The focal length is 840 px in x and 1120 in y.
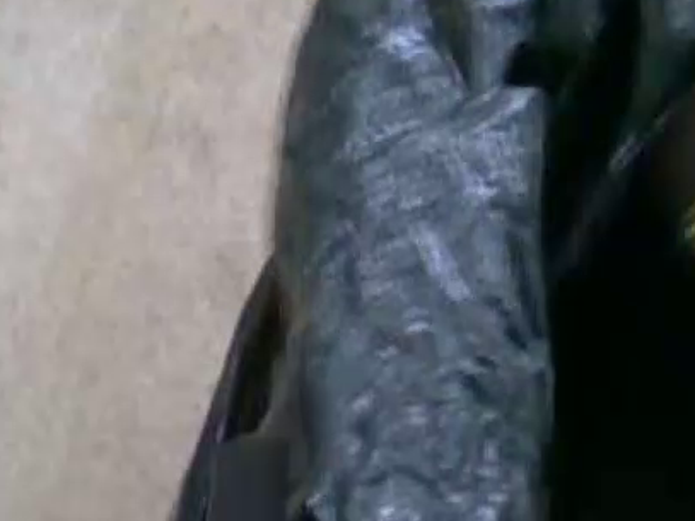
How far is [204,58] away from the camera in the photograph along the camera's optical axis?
56.2cm

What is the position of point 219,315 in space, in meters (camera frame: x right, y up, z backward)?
(-0.074, -0.023, -0.475)

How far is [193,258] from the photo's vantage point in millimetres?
492

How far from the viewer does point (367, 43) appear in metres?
0.126

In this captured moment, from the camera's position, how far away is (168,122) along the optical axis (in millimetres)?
537

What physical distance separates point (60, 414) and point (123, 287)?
0.227 feet

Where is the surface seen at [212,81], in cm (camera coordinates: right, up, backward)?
(-9.0, 8.7, -55.3)

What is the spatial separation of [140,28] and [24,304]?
17.5cm

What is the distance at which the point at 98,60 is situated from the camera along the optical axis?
0.557 m

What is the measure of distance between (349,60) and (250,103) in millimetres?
429

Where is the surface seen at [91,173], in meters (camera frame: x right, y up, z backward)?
(-0.161, 0.041, -0.517)

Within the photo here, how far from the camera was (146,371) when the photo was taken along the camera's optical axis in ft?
1.502

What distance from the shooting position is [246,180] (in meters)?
0.519

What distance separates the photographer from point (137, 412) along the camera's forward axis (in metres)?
0.446

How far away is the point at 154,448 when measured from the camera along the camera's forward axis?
17.20 inches

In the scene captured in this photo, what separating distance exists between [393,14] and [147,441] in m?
0.346
